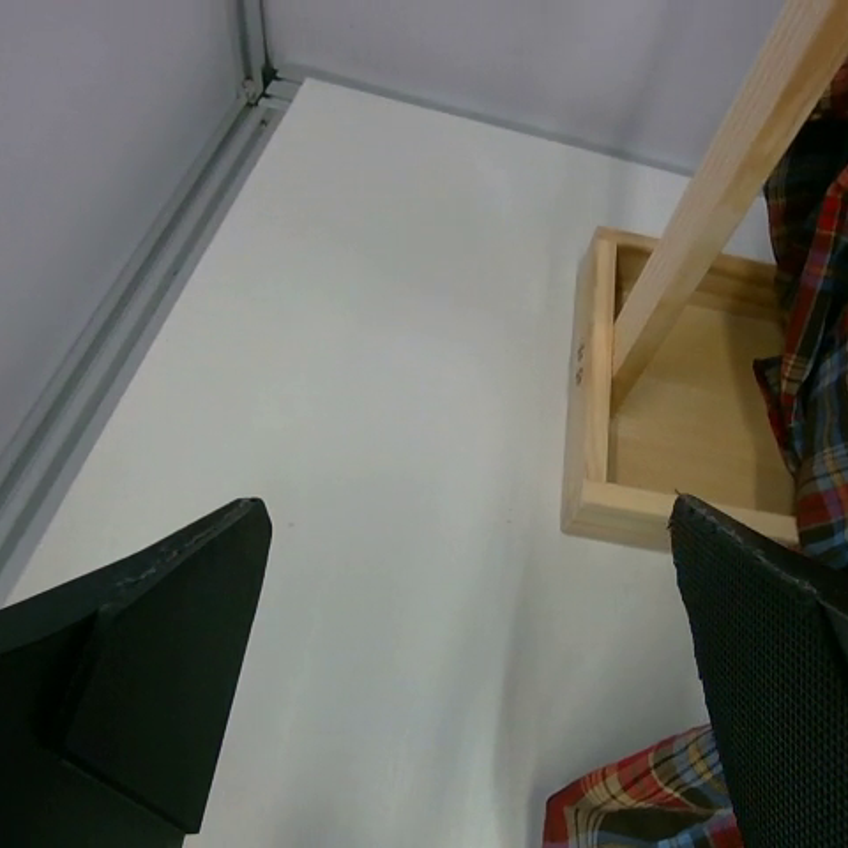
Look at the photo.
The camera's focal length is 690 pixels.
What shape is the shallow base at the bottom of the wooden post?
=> Rectangular, with raised edges.
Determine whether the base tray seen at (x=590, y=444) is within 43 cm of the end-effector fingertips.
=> yes
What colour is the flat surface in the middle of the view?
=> The flat surface is white.
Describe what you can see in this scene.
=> A white work surface is enclosed by pale panels, with a metal rail along the left side. On the right is a light wooden frame with a shallow base and a slanting post, with plaid fabric beside it. Two black gripper fingers reach in from the lower left and lower right, and more plaid fabric shows near the bottom.
